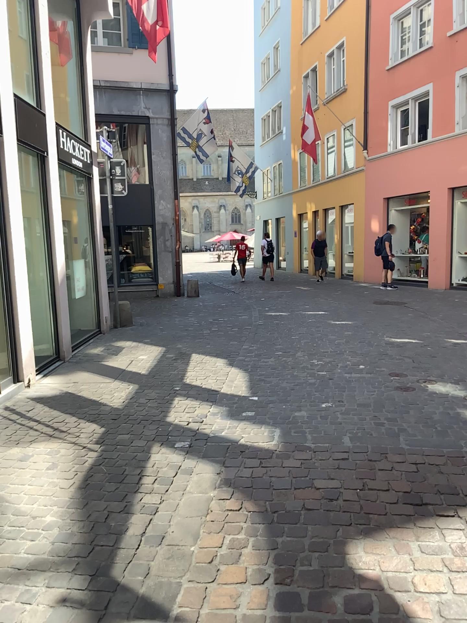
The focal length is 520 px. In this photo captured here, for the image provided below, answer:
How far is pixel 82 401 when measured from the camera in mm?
4477

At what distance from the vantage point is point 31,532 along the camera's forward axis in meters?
2.42

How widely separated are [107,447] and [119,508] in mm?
845

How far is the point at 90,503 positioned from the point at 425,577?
164 cm

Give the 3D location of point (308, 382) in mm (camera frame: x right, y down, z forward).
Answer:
(694, 675, 4844)

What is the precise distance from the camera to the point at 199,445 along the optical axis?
3459mm

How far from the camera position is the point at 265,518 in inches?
98.0

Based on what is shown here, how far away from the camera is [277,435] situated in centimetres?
356

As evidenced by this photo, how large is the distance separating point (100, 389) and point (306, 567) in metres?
3.16

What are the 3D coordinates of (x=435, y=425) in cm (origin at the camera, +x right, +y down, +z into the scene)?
(140, 81, 362)

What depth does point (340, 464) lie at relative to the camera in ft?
9.97

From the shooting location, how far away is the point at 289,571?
6.84 feet

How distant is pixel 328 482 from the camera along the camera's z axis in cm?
283

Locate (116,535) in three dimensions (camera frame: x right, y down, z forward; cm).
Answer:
(-55, 105, 242)

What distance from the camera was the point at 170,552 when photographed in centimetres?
228

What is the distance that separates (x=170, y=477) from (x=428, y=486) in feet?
4.64
